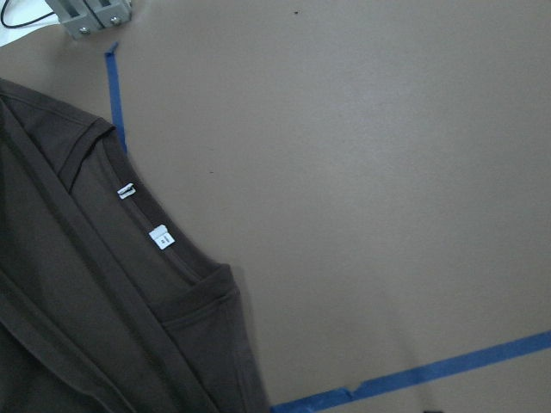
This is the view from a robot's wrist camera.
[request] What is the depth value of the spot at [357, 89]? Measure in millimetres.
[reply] The spot at [357, 89] sits about 340 mm away.
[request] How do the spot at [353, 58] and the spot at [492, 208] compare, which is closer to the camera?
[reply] The spot at [492, 208] is the nearer one.
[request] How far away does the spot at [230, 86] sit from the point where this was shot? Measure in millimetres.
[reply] 360 mm, roughly.
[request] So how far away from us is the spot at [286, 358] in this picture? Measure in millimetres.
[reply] Maybe 274 mm.
